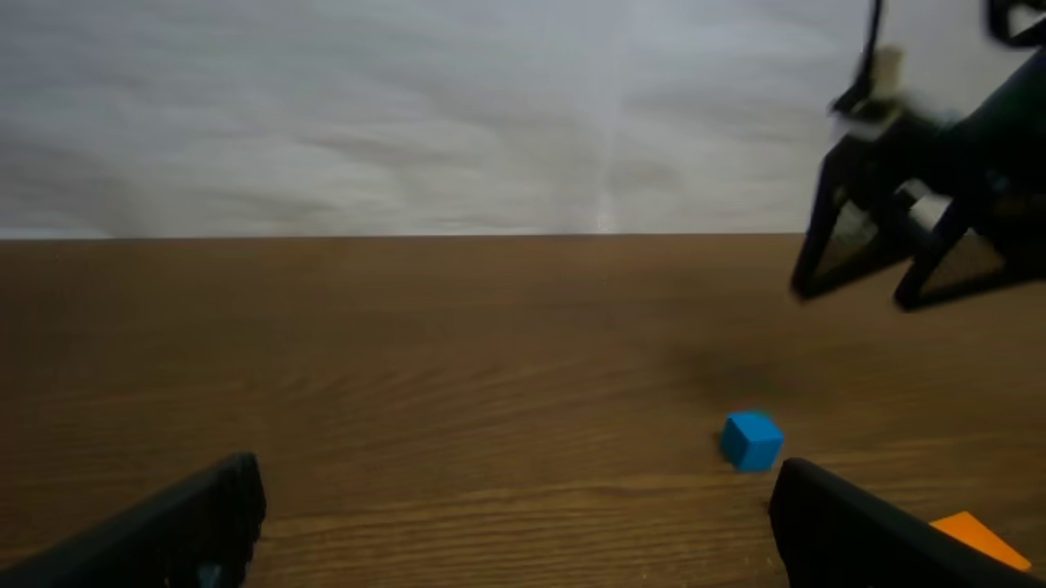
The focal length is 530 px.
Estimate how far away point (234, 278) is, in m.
0.511
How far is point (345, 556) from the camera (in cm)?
27.2
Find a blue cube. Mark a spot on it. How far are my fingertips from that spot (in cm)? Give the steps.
Where the fingertips would meet: pixel (512, 491), depth ~ 9.6 cm
Blue cube: pixel (752, 440), depth ~ 33.5 cm
Ahead = object depth - fingertip depth = 33.5 - 9.6 = 23.9 cm
Right of the fingertips ~ 15.3 cm
Down from the fingertips ~ 5.6 cm
Straight-line distance = sqrt(ahead**2 + right**2 + down**2) = sqrt(23.9**2 + 15.3**2 + 5.6**2) = 28.9 cm
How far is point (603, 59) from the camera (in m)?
0.575
